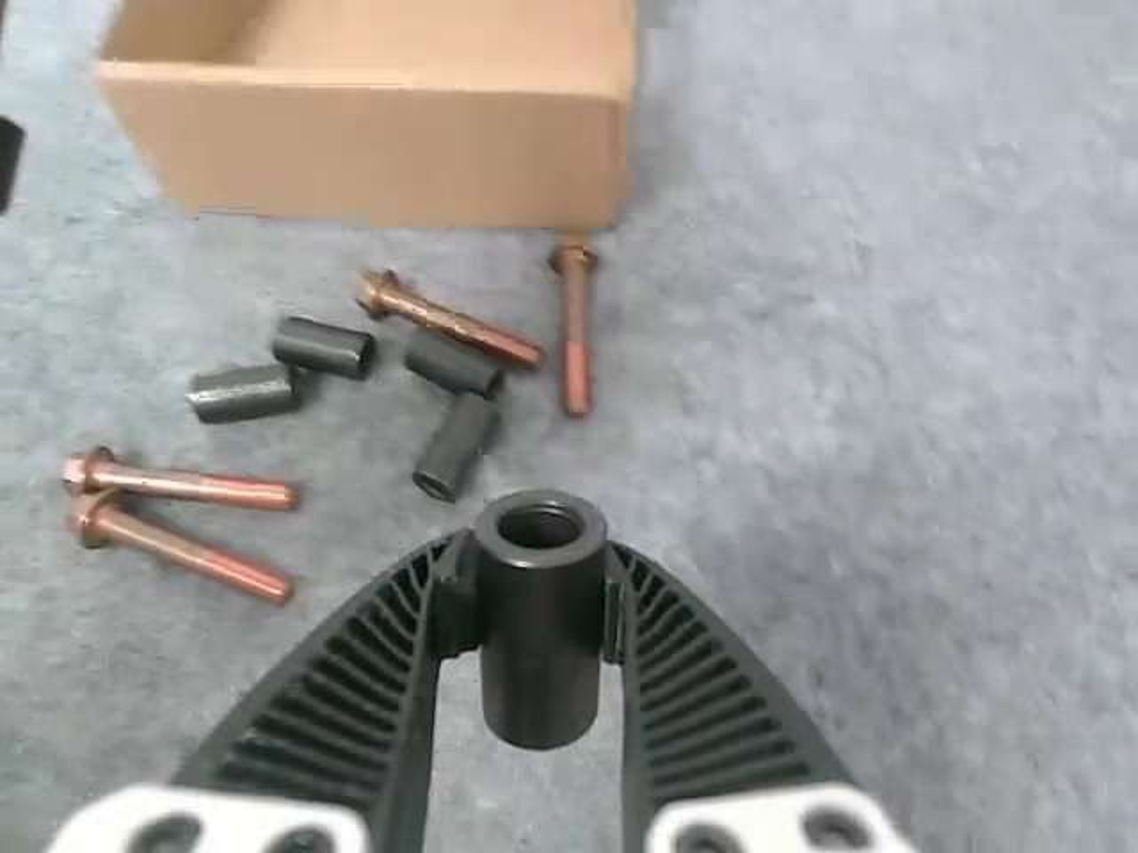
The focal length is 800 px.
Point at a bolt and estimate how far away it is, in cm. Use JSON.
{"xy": [96, 519], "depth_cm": 25.5}
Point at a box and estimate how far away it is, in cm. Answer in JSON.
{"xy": [361, 111], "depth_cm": 28.5}
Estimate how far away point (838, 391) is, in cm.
29.6
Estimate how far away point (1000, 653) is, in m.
0.252
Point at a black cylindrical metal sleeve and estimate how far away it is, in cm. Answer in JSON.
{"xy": [520, 617], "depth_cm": 11.7}
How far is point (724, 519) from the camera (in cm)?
27.2
